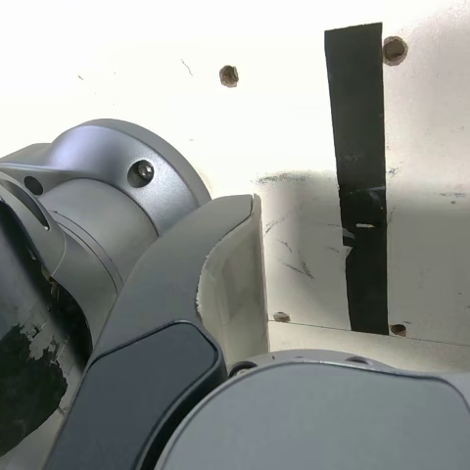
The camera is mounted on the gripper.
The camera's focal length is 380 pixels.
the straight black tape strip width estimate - 20 millimeters
